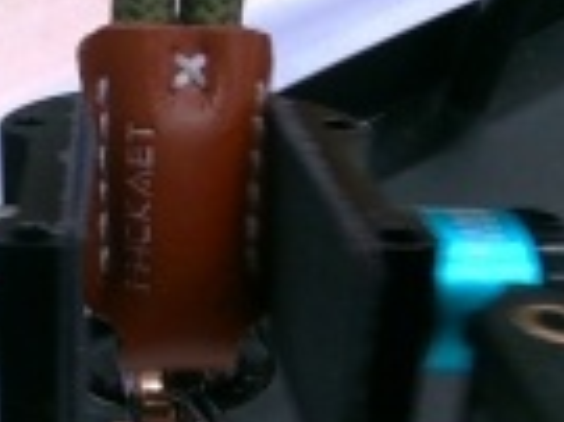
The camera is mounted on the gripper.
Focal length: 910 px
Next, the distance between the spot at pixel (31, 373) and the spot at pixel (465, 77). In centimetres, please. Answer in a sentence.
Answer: The distance of the spot at pixel (31, 373) from the spot at pixel (465, 77) is about 20.6 cm.
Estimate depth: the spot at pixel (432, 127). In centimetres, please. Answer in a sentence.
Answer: In camera coordinates, the spot at pixel (432, 127) has a depth of 26.7 cm.
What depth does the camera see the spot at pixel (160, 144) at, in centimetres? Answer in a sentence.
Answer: The range from the camera to the spot at pixel (160, 144) is 8.2 cm.
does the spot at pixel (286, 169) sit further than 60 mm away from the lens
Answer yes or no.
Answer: yes
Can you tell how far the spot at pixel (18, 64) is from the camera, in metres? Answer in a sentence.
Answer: From where the picture was taken, the spot at pixel (18, 64) is about 0.296 m away.
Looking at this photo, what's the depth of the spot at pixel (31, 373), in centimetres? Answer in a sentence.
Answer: In this image, the depth of the spot at pixel (31, 373) is roughly 7.1 cm.
